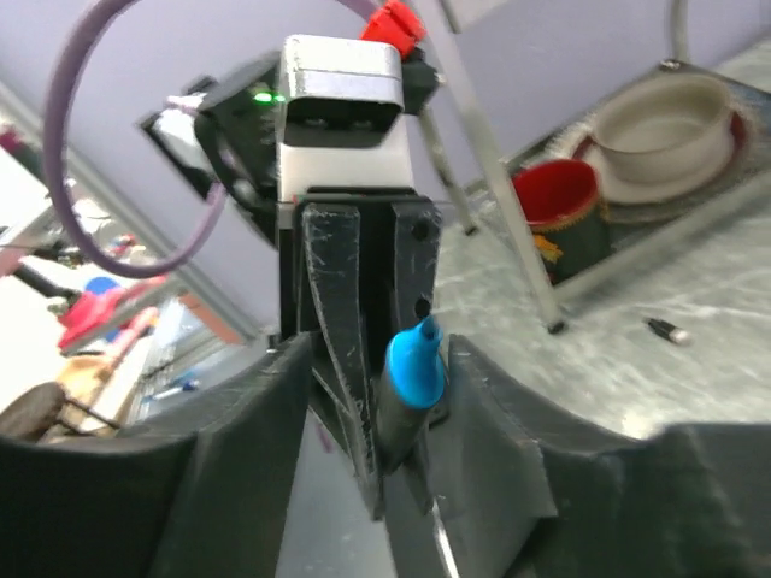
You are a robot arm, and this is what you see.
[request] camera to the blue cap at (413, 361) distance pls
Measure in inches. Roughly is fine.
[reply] 5in.
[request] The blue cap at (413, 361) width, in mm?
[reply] 17mm.
